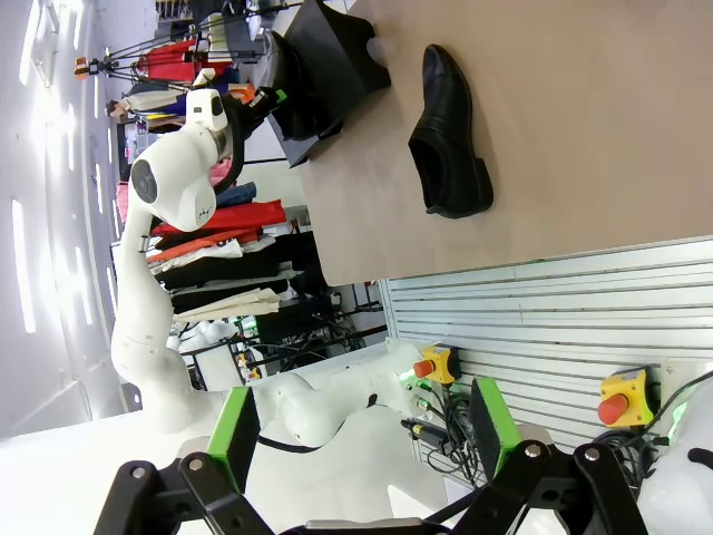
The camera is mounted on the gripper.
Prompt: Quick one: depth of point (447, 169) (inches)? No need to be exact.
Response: 20 in or so.

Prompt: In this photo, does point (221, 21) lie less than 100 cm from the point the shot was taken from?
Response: No.

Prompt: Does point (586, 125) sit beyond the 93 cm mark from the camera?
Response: No.

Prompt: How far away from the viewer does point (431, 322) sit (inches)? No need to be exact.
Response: 39 in.

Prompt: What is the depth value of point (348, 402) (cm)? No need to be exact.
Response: It's roughly 94 cm from the lens.

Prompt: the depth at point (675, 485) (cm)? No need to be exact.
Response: 27 cm from the camera.

